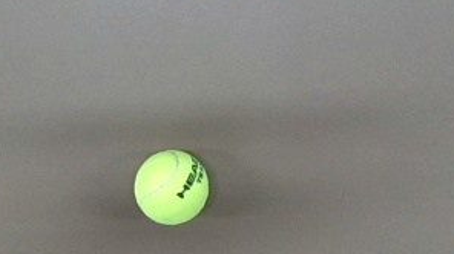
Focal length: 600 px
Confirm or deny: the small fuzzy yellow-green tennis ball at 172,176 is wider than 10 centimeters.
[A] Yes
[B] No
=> B
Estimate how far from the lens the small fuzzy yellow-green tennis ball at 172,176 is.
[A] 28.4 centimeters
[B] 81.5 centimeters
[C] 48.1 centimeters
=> C
